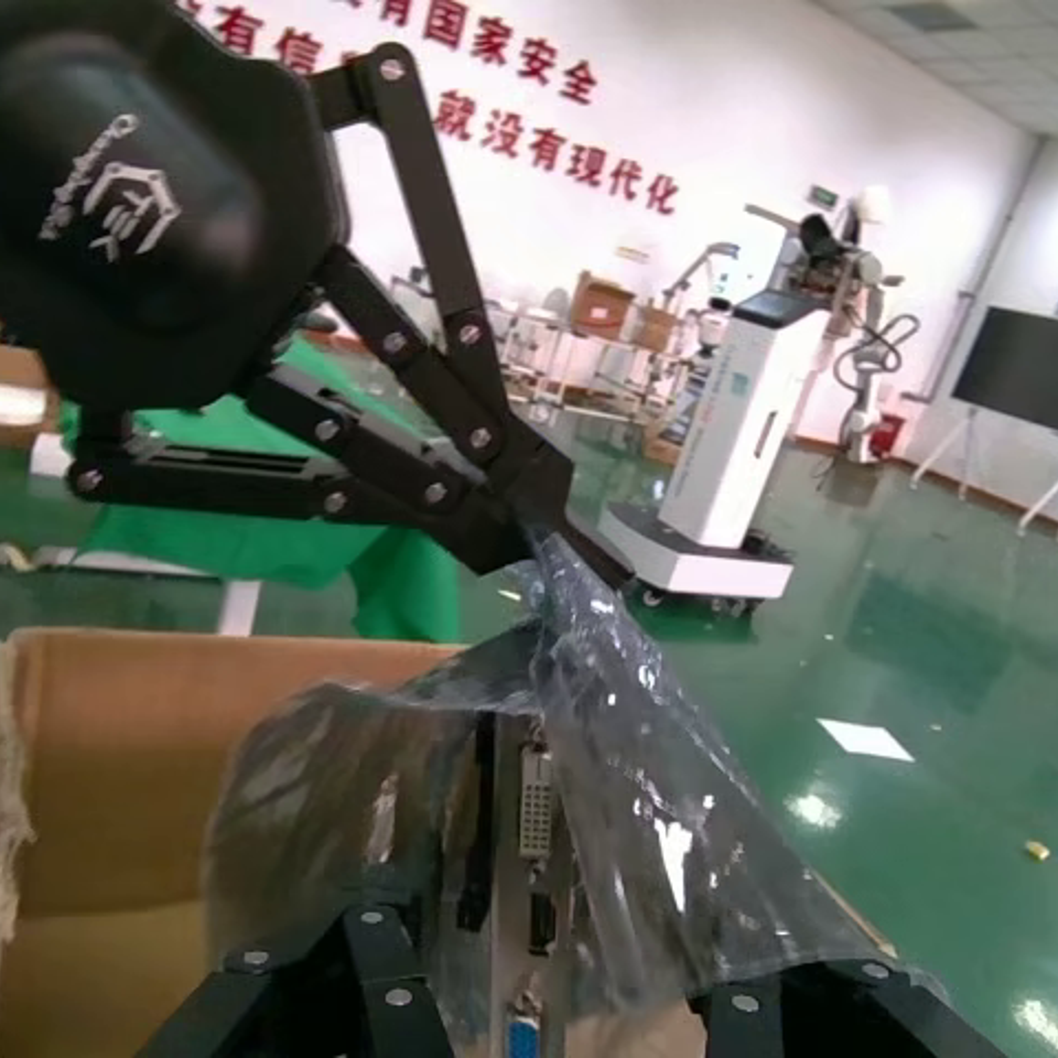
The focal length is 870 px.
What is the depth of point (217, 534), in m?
1.250
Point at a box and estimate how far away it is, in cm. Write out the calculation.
Location: (600, 307)
Edge pixels: (574, 299), (627, 317)
Apparent size = sqrt((627 - 574)^2 + (317 - 299)^2) = 56 px
Physical size ≈ 37.3 cm
Distance = focal length * physical size / apparent size = 870 * 37.3 / 56 = 579.5 cm
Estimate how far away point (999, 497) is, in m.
6.615
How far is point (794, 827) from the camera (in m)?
2.076
